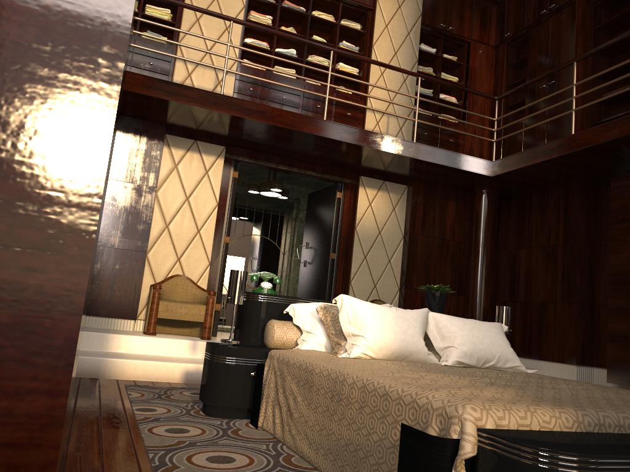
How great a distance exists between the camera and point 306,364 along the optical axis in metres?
2.28

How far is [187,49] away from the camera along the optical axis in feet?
17.6

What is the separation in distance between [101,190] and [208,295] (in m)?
4.19

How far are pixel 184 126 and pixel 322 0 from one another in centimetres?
239

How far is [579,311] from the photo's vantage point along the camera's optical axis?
539cm

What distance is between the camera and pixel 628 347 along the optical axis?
4.48 meters

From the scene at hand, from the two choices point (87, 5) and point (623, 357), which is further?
point (623, 357)

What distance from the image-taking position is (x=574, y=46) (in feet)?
18.7

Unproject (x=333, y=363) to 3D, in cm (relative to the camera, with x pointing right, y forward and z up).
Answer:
(7, 215, -50)

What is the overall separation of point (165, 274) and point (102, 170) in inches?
182

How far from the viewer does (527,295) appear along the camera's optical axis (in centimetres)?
605

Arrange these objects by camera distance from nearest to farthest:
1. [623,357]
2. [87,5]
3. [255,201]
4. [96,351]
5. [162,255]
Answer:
1. [87,5]
2. [96,351]
3. [623,357]
4. [162,255]
5. [255,201]

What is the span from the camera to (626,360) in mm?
4481

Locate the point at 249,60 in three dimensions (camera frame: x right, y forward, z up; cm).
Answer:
(-72, 600, 193)

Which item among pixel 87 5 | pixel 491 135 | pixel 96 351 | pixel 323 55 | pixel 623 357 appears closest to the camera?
pixel 87 5

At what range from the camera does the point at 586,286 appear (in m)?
5.46

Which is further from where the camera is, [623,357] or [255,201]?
[255,201]

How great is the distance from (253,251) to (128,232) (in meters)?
2.64

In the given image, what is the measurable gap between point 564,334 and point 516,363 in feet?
10.3

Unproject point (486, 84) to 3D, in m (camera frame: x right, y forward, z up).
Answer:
(2.13, 6.80, 1.89)

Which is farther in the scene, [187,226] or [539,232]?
[539,232]

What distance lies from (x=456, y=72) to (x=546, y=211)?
7.16ft

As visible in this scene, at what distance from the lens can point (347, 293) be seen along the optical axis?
19.0 feet
